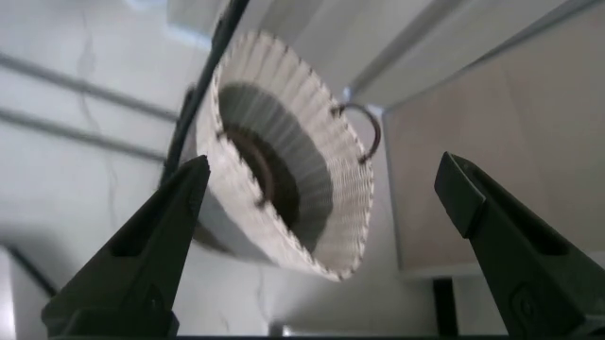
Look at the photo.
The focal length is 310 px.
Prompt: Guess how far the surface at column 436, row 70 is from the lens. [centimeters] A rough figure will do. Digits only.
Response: 123

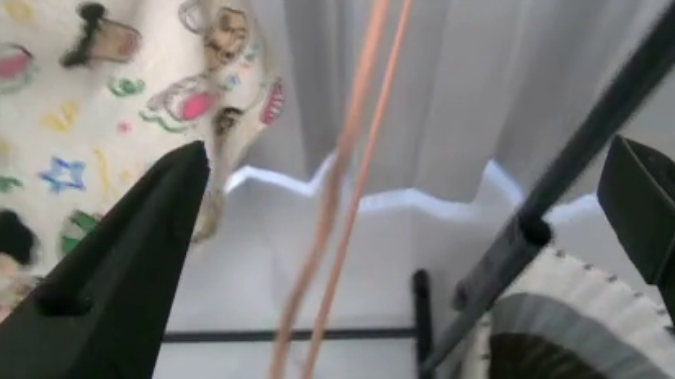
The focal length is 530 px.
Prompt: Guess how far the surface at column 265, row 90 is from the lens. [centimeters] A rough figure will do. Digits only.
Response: 51

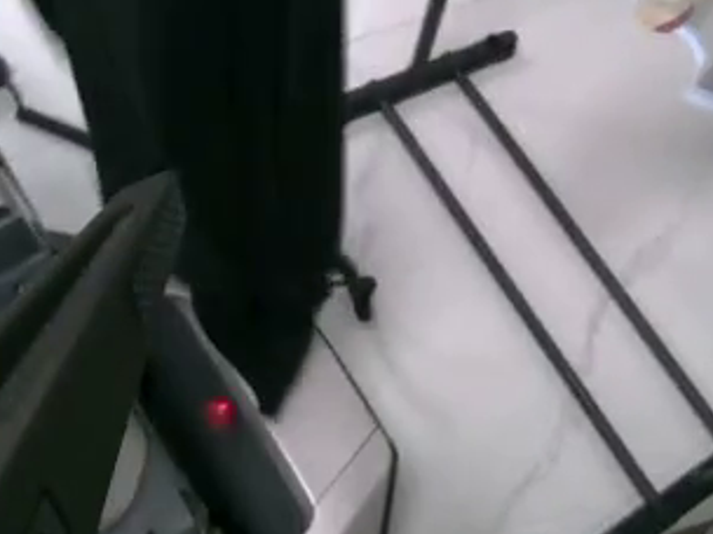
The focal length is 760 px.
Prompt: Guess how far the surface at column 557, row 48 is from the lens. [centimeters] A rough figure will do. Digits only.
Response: 125

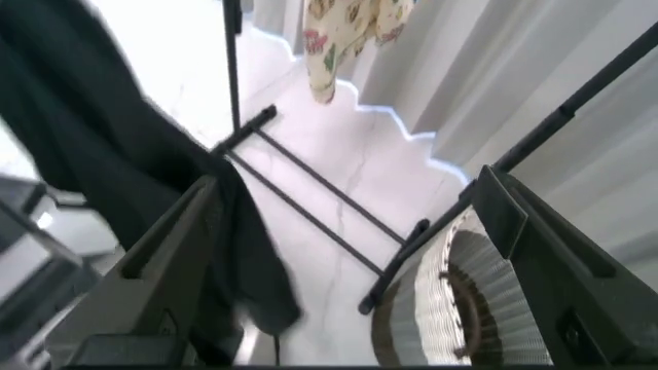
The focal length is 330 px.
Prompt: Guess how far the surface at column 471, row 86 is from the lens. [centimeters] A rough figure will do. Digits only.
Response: 107

